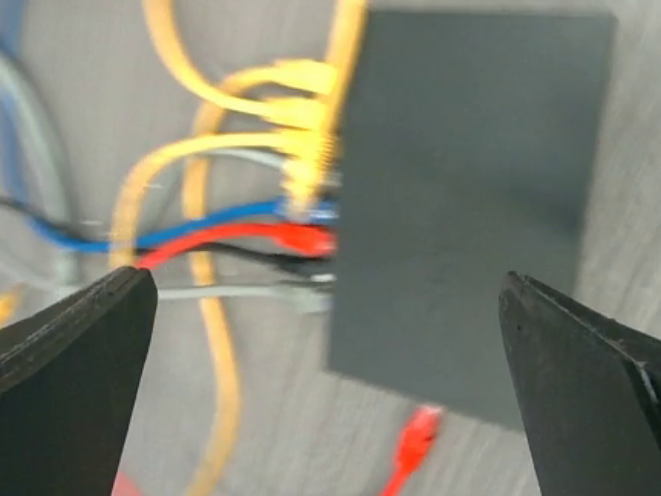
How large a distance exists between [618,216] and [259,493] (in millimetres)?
263

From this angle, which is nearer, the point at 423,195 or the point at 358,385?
the point at 423,195

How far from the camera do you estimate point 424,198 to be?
9.41 inches

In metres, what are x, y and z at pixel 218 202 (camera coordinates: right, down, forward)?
(-0.063, -0.026, 0.337)

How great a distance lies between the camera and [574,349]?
10.4 centimetres

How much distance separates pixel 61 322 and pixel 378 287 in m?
0.169

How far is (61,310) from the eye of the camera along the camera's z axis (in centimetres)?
11.1

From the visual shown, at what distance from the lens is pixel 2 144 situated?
442 millimetres

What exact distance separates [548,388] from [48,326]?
0.303 feet

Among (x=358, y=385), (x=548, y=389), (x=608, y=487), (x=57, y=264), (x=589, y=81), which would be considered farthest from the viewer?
(x=57, y=264)

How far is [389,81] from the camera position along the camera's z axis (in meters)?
0.237

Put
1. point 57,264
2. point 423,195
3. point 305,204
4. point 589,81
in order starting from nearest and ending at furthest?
point 589,81 < point 423,195 < point 305,204 < point 57,264

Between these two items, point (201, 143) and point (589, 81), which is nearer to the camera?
point (589, 81)

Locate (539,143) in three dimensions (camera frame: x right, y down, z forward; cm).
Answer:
(7.5, -3.8, 21.2)

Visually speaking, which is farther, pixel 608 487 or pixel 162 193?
pixel 162 193

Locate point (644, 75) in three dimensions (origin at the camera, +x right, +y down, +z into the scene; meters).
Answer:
(0.115, -0.063, 0.212)

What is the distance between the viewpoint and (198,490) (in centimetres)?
40.2

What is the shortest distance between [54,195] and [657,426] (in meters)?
0.418

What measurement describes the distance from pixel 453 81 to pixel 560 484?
0.153 meters

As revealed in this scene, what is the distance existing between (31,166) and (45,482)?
38.3cm

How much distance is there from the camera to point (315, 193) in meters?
0.272

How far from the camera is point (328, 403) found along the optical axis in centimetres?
32.6

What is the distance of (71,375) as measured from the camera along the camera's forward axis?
10.3cm
